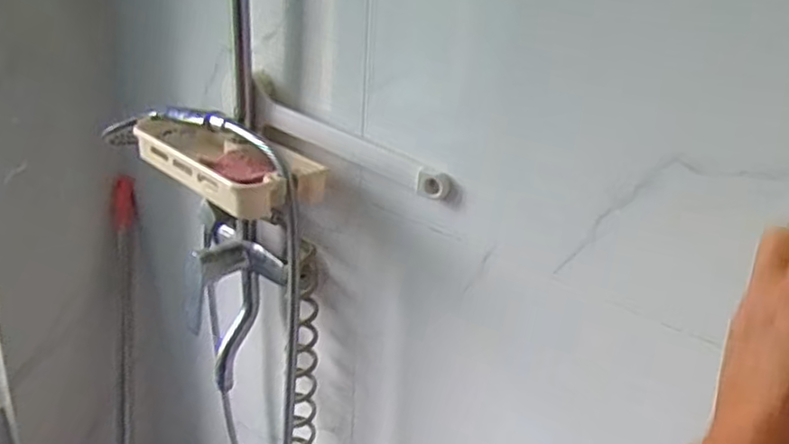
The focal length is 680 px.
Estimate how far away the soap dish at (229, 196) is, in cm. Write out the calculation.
Endpoints: (138, 151), (323, 196)
Real span ≈ 22.6 cm
Span in pixels = √((323 − 138)² + (196 − 151)²) = 190 px
Depth = focal length × real span ÷ span in pixels = 680 × 22.6 ÷ 190 = 80.9 cm
